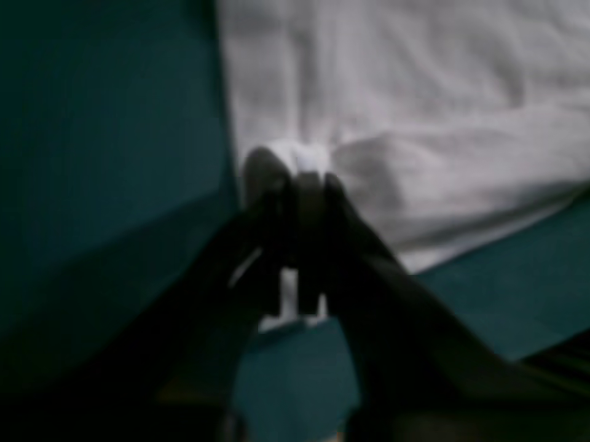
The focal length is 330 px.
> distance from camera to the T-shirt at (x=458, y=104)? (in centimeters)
Estimated at 17.7 centimeters.
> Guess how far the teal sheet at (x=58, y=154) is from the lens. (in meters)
That's 0.128 meters.
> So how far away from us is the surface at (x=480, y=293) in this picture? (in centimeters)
Estimated at 18.0 centimeters.
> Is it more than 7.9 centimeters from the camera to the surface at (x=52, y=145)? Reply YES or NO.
YES
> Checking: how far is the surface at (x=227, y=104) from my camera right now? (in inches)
Depth: 5.7 inches.
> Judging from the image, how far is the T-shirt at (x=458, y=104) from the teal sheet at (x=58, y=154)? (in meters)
Around 0.187 meters.
